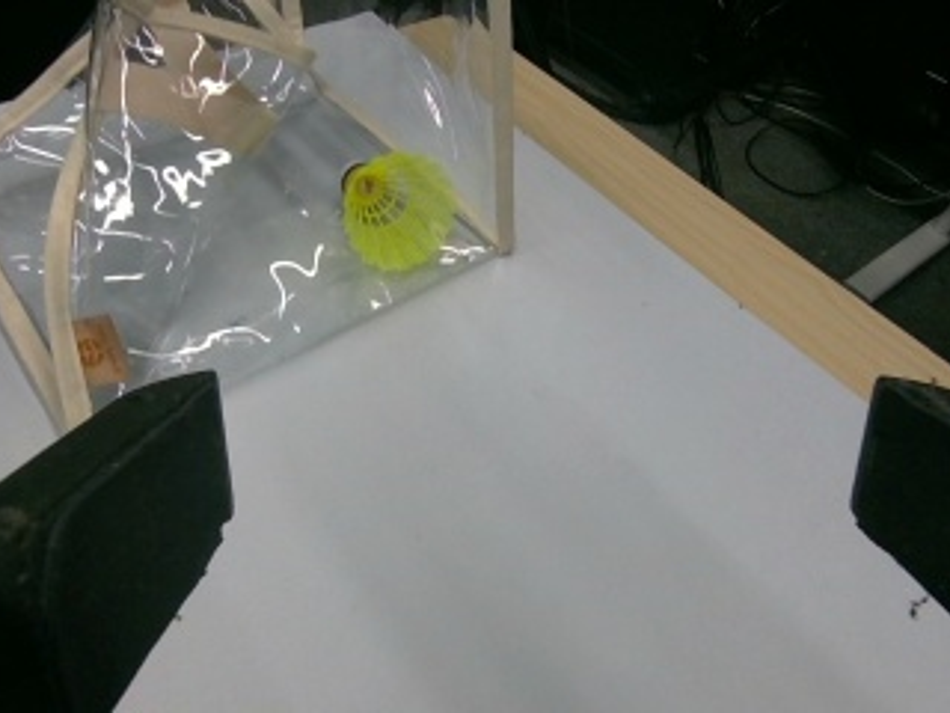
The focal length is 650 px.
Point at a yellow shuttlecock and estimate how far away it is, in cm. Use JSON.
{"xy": [396, 188], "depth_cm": 36.9}
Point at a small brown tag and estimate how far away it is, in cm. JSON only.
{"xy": [99, 349], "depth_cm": 28.8}
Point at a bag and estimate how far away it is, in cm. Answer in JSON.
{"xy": [236, 182], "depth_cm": 36.2}
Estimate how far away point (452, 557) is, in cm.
27.7
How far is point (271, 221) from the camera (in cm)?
38.4
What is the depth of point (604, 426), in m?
0.323
